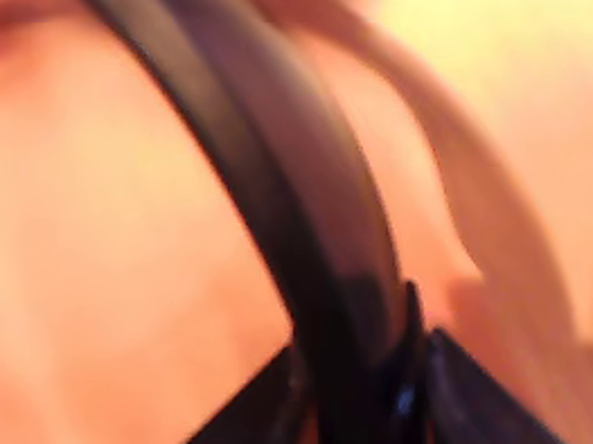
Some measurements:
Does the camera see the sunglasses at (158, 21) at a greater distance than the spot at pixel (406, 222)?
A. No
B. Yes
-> A.
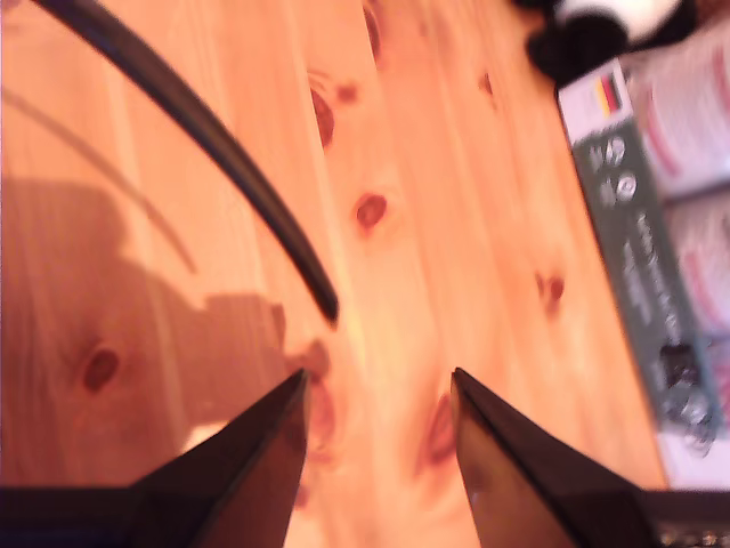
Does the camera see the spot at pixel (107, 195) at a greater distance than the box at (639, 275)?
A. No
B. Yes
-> A.
